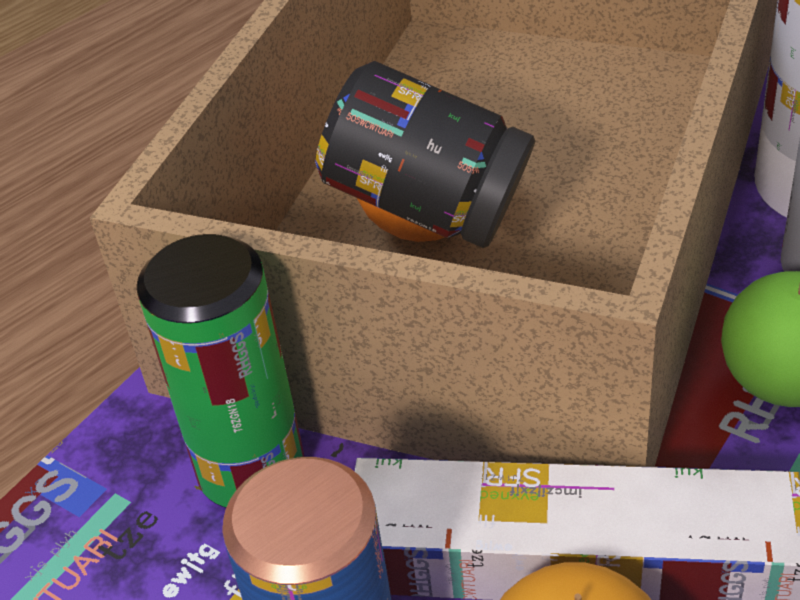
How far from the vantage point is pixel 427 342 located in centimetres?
55.7

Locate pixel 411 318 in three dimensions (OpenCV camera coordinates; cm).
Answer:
(0.5, 0.8, 55.0)

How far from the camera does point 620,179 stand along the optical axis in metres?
0.751

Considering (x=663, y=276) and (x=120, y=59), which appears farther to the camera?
(x=120, y=59)

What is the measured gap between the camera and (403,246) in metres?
0.725

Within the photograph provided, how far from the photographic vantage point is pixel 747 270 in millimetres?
690

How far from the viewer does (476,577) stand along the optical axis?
1.789 feet

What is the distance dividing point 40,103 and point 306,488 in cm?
51.9

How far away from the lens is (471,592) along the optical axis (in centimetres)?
55.4

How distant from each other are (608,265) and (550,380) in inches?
6.67

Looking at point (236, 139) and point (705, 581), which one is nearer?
point (705, 581)

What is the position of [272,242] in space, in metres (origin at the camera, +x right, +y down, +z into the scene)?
(-0.056, -0.025, 0.558)

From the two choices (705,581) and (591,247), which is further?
(591,247)

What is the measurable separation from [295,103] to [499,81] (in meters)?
0.161

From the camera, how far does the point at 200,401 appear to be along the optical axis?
0.546m

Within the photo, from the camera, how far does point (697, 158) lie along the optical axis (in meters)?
0.574

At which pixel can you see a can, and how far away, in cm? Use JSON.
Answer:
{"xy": [220, 359], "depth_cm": 52.8}

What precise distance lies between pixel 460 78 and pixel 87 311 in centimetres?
29.2
